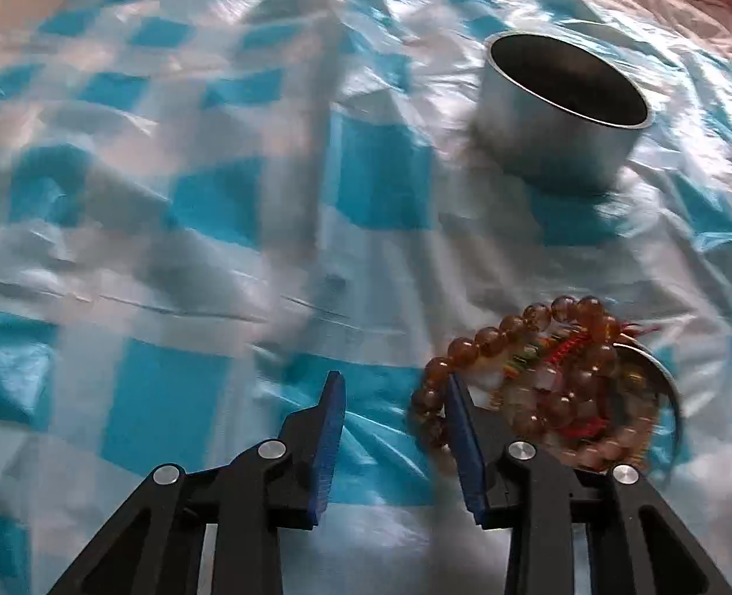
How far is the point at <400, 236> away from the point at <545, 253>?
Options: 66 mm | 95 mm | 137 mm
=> 66 mm
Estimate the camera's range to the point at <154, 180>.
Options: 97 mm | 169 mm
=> 169 mm
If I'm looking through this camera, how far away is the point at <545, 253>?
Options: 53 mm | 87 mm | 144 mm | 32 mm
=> 144 mm
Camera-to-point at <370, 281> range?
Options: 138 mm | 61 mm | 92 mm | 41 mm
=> 138 mm
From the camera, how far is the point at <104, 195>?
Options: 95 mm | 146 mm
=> 146 mm
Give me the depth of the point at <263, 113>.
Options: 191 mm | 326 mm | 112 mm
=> 191 mm
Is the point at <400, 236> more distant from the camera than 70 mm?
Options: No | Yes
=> Yes
